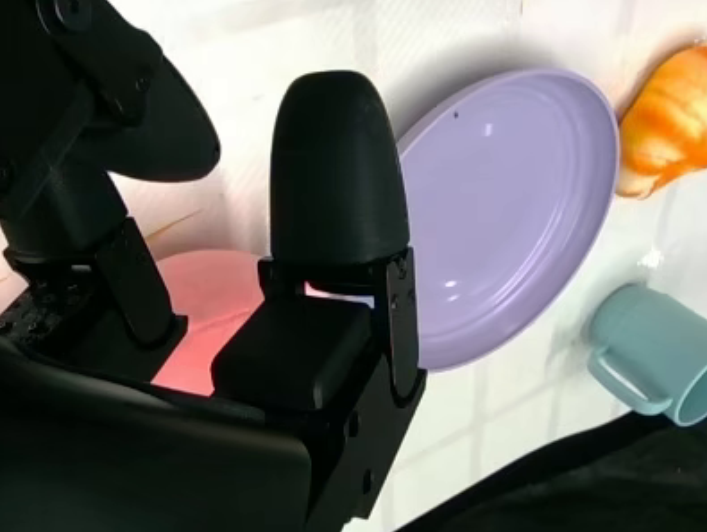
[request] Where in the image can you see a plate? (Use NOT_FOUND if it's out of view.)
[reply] 519,190
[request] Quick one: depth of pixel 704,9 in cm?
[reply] 44.5
